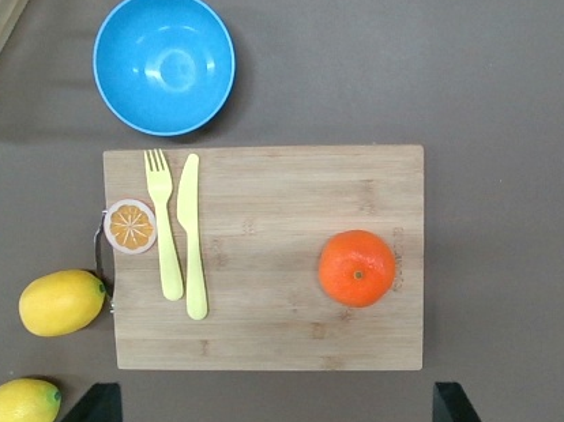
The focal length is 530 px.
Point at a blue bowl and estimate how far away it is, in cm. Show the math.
Location: (164, 53)
Endpoints: (94, 62), (233, 62)
Apparent size = 233 − 94 = 139 px
Physical size ≈ 13.0 cm
Depth = focal length × physical size / apparent size = 530 × 13.0 / 139 = 49.6 cm
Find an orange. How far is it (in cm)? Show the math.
Location: (357, 263)
Endpoints: (356, 230), (356, 306)
Apparent size = 306 − 230 = 76 px
Physical size ≈ 7.3 cm
Depth = focal length × physical size / apparent size = 530 × 7.3 / 76 = 50.9 cm
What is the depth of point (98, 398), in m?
0.138
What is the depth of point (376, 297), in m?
0.499
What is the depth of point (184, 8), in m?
0.496
